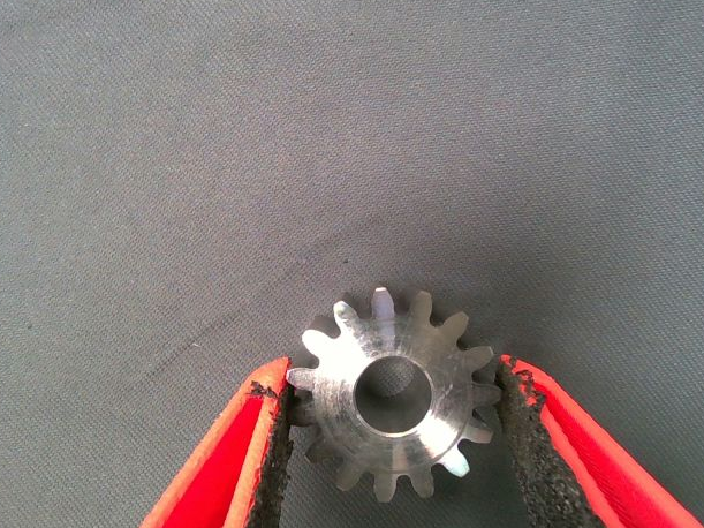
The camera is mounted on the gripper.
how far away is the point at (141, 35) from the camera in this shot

roughly 11 cm

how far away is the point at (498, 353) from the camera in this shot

roughly 10 cm

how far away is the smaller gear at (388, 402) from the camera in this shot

roughly 9 cm

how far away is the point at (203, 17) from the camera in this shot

roughly 11 cm

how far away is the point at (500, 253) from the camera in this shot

roughly 10 cm

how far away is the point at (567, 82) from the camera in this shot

roughly 10 cm

